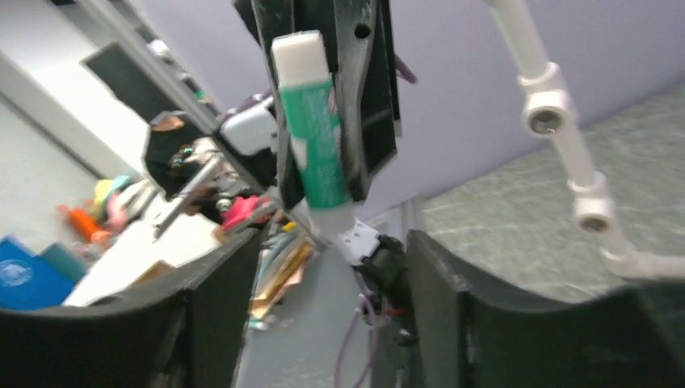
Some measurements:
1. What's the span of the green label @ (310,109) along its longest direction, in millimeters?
43
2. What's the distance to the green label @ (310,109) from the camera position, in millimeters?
121
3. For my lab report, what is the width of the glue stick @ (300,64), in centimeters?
1.9
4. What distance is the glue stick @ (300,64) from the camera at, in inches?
4.6
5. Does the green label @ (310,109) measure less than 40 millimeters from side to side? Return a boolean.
True
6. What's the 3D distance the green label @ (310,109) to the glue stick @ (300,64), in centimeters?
1.5
